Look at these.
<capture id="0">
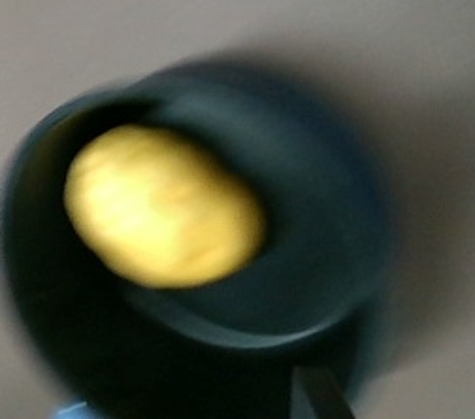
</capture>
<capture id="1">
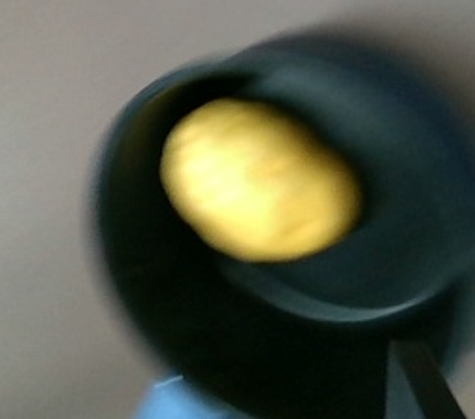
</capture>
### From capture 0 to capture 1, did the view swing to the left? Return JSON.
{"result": "yes"}

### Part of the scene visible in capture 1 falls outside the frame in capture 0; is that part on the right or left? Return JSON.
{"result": "left"}

